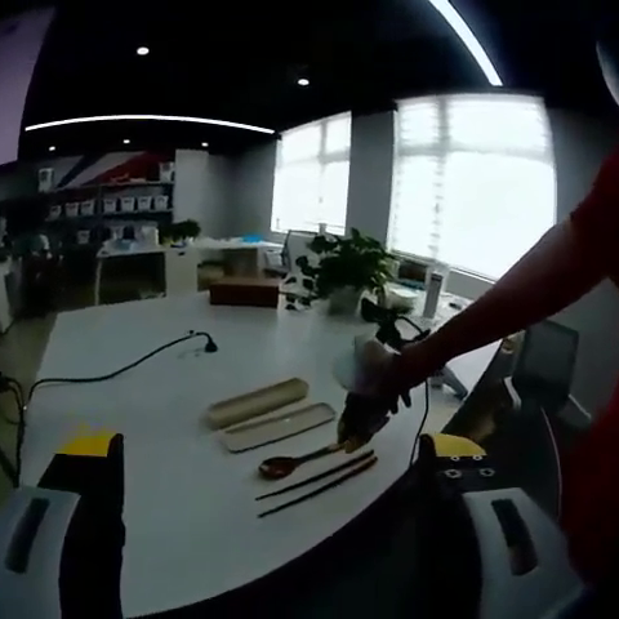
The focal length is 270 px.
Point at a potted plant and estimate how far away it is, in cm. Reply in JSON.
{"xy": [352, 265], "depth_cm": 111.7}
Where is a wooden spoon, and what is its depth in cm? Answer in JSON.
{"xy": [279, 467], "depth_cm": 39.2}
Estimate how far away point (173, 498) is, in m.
0.317
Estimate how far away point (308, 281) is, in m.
1.130
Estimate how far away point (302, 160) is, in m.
4.066
